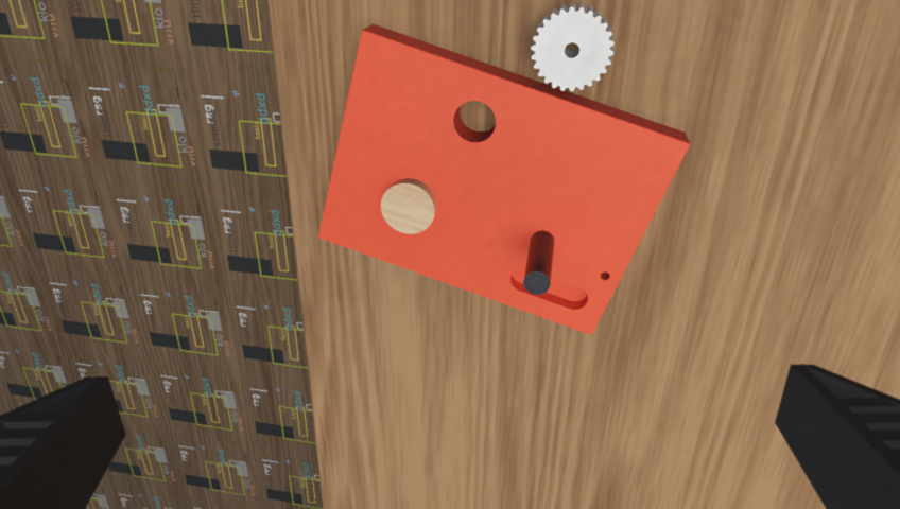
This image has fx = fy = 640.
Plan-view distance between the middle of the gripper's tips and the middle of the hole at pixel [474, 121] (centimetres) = 6.4
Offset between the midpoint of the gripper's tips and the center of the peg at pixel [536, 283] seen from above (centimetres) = 12.6
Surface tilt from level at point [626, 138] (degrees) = 0
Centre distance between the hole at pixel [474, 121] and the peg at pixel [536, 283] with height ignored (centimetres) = 9.2
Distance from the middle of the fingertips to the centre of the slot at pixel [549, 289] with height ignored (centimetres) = 16.3
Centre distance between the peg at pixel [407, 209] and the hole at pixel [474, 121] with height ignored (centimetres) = 7.3
